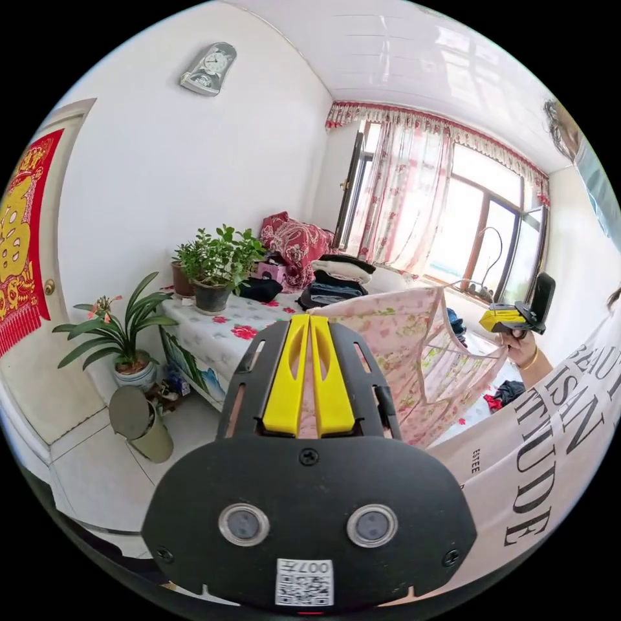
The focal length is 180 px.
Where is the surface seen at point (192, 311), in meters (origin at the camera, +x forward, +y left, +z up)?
(0.901, 0.682, 0.027)

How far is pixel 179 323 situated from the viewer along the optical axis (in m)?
0.828

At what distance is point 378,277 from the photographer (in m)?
2.275

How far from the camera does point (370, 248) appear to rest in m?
2.313

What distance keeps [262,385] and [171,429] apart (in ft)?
4.846

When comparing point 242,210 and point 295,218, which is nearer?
point 242,210

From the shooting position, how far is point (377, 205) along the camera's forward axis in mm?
2064

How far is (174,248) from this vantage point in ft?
3.234

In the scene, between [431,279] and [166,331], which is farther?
[431,279]

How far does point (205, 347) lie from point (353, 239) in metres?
2.309

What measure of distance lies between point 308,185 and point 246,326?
7.033 ft

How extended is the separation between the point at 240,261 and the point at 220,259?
11.9 cm

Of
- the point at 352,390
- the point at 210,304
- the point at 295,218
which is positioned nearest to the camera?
the point at 352,390

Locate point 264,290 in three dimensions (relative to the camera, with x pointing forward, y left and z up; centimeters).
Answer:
(126.3, 34.7, 18.6)

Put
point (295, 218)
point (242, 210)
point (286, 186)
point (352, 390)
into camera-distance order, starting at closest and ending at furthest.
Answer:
1. point (352, 390)
2. point (242, 210)
3. point (286, 186)
4. point (295, 218)

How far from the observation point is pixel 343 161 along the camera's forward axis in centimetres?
194.3

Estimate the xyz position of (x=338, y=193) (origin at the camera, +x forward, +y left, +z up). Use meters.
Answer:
(2.129, -0.348, 1.662)

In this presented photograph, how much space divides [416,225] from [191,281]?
249.9cm

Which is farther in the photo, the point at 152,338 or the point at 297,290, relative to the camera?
the point at 297,290

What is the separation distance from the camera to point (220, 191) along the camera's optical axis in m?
1.129

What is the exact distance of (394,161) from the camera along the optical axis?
175.5 centimetres

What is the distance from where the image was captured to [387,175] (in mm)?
1867

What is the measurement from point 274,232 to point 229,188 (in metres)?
0.604
